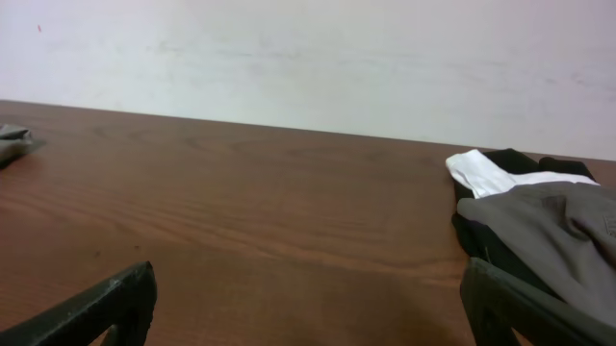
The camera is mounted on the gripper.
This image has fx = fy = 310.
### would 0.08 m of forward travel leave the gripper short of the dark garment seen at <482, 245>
Yes.

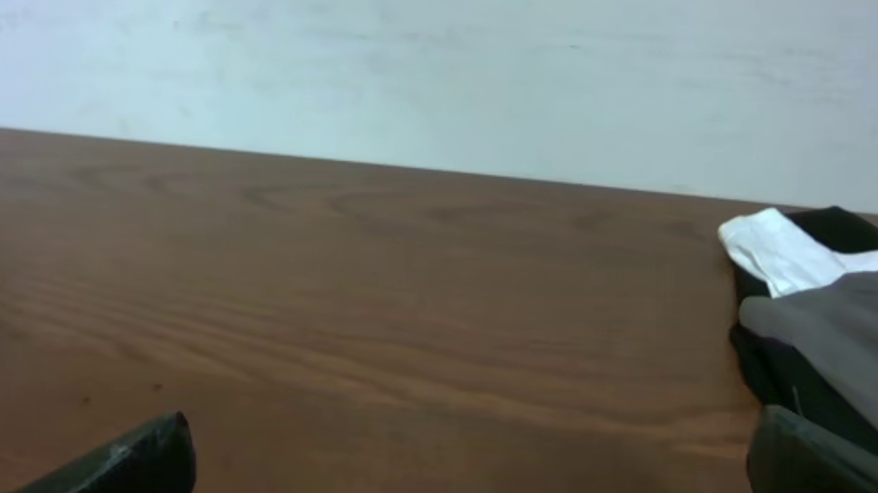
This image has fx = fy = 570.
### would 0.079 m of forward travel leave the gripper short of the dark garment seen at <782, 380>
Yes.

